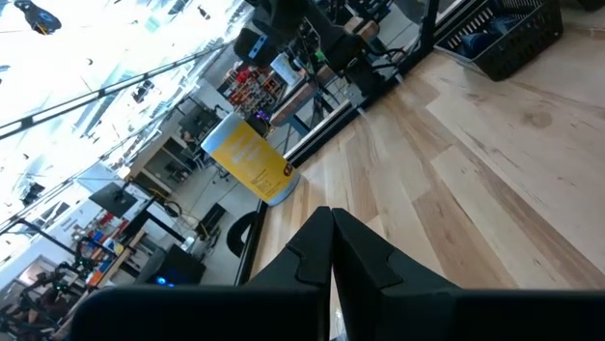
Input: Find the depth of the point at (180,127). [m] Just the number.
Output: 5.32
Input: what is the distance from camera to the point at (17,91) minus the distance to the point at (471,223)
[m] Just the number.
Output: 3.12
Input: depth from camera for the point at (200,104)
[m] Just the number.
Output: 5.35
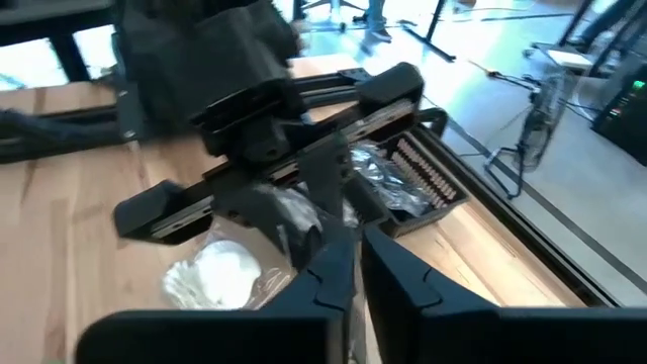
Input: Find the depth of the point at (369,190). [m] Just the number.
Output: 0.38
Input: what is the distance from camera to the point at (465,14) minus the distance to the point at (489,84)
[m] Just the number.
Output: 1.19
Input: depth from camera for the point at (313,278)
[m] Just the number.
Output: 0.07
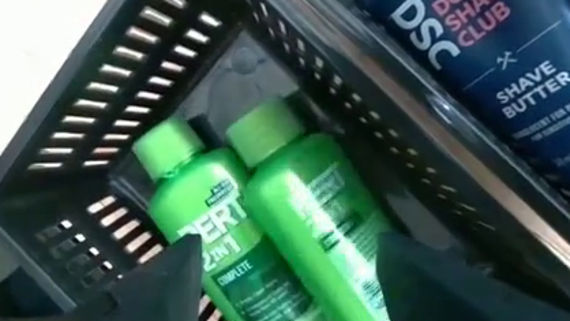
Input: Find the depth of the point at (239,287). [m] Just the number.
Output: 0.14
Input: what is the distance from camera to the point at (237,176) minus the distance to the point at (382,249)
[m] Just the number.
Output: 0.03
Input: depth from camera for the point at (456,209)
[m] Just the number.
Output: 0.14
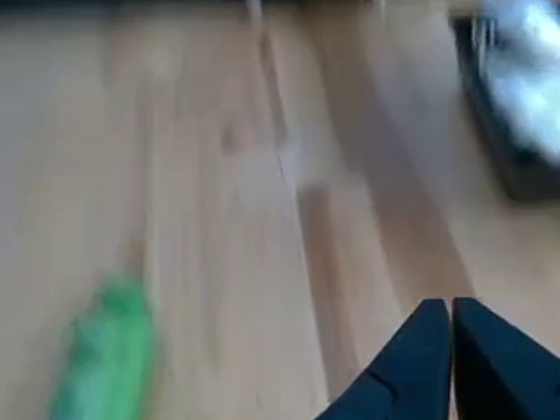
Input: Find the depth of the point at (344,91). [m] Just the number.
Output: 0.42
Input: what is the distance from camera to the point at (72,95) minus the distance to the point at (246,225)
[m] Just the number.
Output: 0.09
Input: depth from camera for the point at (278,388)
[m] Just the number.
Output: 0.28
